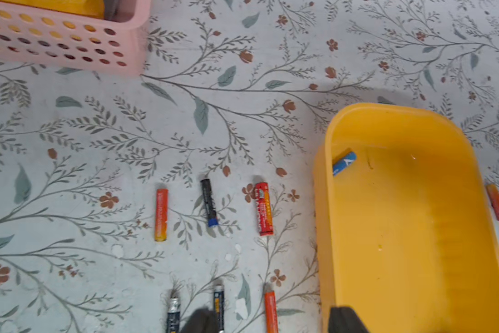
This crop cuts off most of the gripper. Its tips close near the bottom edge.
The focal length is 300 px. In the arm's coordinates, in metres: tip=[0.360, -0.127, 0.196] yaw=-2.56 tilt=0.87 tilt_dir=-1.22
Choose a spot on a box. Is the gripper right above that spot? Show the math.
Box: at (411, 245)
Going straight down, the gripper lands at: (226, 294)
Gap right in the picture ≈ 0.191 m
Gap up in the picture ≈ 0.041 m
Picture right, in the arm's axes = (cos(yaw), sin(yaw)) = (cos(-2.56), sin(-2.56)) = (-0.836, -0.549)
Picture up, in the arm's axes = (-sin(yaw), cos(yaw)) = (0.549, -0.836)
Move = gap right * picture right + gap up * picture up = 0.191 * (-0.836, -0.549) + 0.041 * (0.549, -0.836) = (-0.137, -0.139) m
New position = tip + move = (0.360, -0.127) + (-0.137, -0.139) = (0.223, -0.266) m
Length of the move = sqrt((-0.137)^2 + (-0.139)^2) = 0.195 m
Lined up (within 0.02 m)? 0.195 >= 0.02, so no
